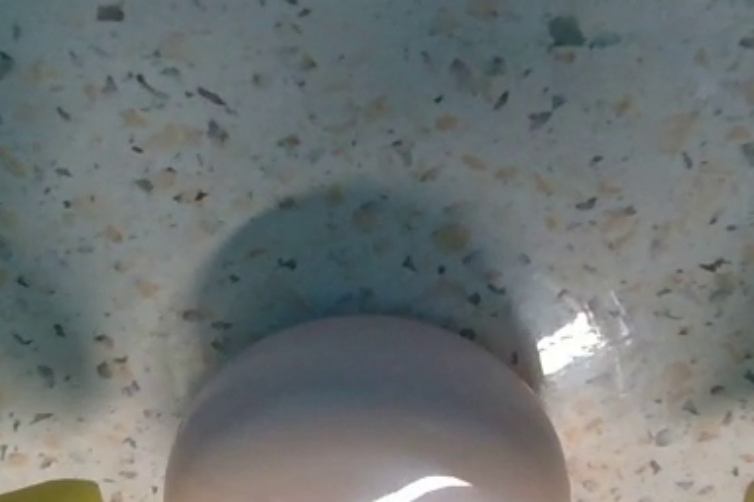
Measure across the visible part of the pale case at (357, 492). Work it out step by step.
Actual span ≈ 4.8 cm
Edge pixels: (164, 492), (569, 492)
Span in the image = 569 − 164 = 405 px
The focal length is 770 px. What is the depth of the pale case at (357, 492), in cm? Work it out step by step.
Distance = focal length × actual span / span in the image = 770 × 4.8 / 405 = 9.1 cm
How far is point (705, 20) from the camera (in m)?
0.08
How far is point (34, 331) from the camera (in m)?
0.10
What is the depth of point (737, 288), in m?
0.10
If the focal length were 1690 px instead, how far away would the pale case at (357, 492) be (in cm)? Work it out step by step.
Distance = focal length × actual span / span in the image = 1690 × 4.8 / 405 = 20.0 cm
